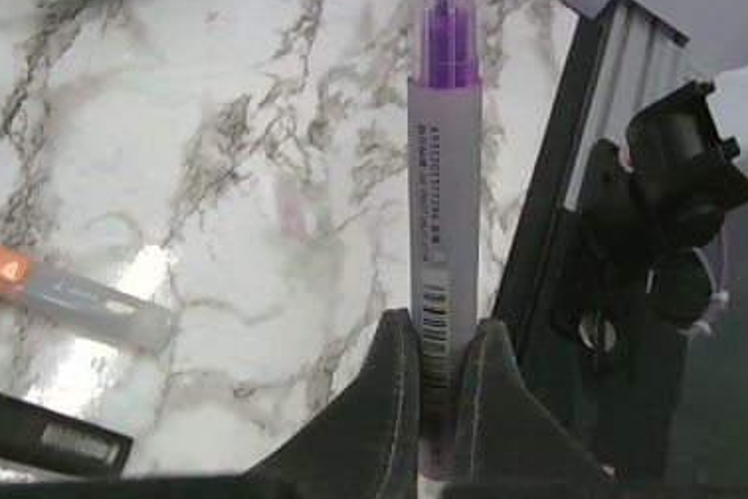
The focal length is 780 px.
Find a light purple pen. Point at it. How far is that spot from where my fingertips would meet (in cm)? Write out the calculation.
Where the fingertips would meet: pixel (458, 337), depth ≈ 14.9 cm
Light purple pen: pixel (444, 86), depth ≈ 10.8 cm
Forward = object depth - fingertip depth = 10.8 - 14.9 = -4.1 cm
Right of the fingertips ≈ 0.0 cm
Down from the fingertips ≈ -4.0 cm
Total distance = √(forward² + right² + down²) = √((-4.1)² + 0.0² + (-4.0)²) = 5.7 cm
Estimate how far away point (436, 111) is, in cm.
11.0
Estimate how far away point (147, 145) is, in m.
0.46
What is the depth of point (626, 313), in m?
0.57
